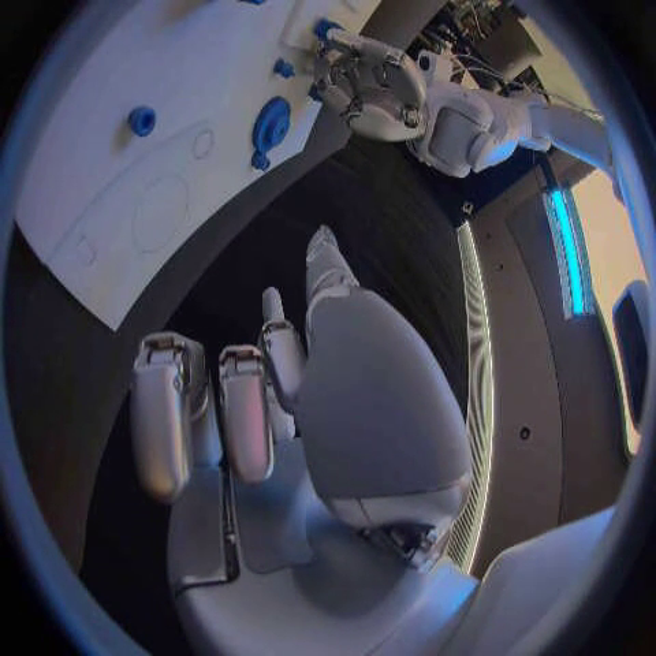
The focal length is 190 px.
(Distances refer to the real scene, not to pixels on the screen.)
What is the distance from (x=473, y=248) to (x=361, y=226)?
1833 mm

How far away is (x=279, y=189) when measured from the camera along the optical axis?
1.209 feet

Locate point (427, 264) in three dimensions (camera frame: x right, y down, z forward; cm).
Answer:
(78.0, -38.2, 122.3)

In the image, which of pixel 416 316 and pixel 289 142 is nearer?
pixel 289 142

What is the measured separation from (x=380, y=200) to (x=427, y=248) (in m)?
0.506

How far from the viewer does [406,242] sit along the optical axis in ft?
3.823

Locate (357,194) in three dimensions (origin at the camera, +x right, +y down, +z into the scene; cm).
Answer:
(21.8, -68.2, 104.8)

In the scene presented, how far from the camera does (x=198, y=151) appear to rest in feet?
0.368

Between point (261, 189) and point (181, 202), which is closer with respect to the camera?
point (181, 202)

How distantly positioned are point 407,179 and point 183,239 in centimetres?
220.4

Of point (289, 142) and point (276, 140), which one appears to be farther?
point (289, 142)

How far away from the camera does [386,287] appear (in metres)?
0.915

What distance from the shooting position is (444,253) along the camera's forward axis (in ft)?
4.914

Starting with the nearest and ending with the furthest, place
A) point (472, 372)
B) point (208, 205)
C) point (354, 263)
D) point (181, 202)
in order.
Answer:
point (181, 202), point (208, 205), point (354, 263), point (472, 372)

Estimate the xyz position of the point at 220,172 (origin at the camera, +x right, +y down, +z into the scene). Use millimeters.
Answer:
(-116, -141, 161)

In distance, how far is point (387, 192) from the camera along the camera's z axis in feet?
4.191

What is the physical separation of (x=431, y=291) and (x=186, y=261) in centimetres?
132.9

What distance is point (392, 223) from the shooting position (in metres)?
1.154

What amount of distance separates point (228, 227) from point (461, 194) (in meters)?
3.057

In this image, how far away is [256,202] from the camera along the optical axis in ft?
1.000

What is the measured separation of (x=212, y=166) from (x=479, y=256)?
247.8cm

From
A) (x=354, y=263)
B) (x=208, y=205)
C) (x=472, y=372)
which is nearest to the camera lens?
(x=208, y=205)

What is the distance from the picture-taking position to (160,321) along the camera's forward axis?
20.6 centimetres
